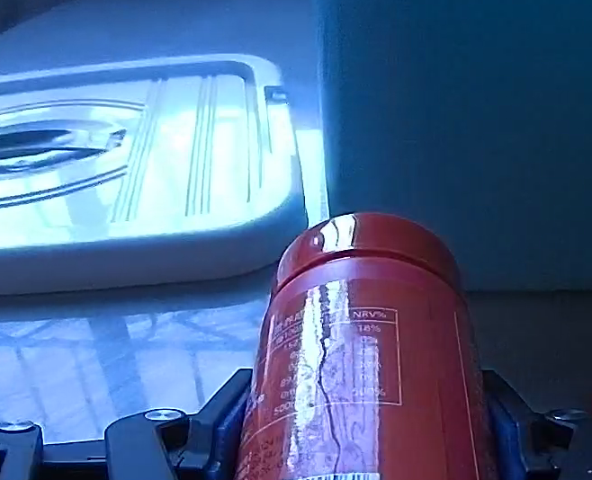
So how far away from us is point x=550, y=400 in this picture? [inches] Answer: 9 inches
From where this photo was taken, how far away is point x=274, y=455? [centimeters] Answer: 10 centimeters
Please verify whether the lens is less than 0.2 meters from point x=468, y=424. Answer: Yes
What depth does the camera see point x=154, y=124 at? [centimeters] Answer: 38 centimeters
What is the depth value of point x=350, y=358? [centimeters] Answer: 11 centimeters
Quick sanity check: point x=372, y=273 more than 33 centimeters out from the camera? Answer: No
